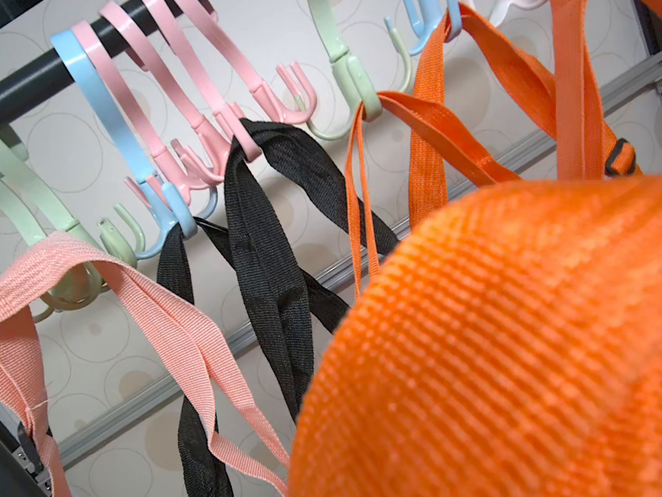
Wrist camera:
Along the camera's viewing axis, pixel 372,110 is 10.0 in out.
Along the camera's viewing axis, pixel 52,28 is 21.6 in out.
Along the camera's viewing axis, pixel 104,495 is 24.5 in out.
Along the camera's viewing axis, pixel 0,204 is 9.5 in out.
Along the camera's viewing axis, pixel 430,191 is 12.6 in out.
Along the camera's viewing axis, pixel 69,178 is 22.4 in out.
